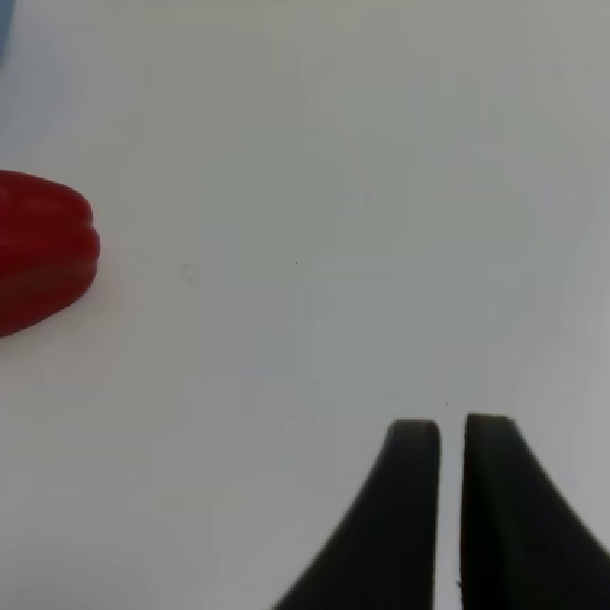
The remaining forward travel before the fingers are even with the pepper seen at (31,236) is 27.1cm.
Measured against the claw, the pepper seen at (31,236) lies left.
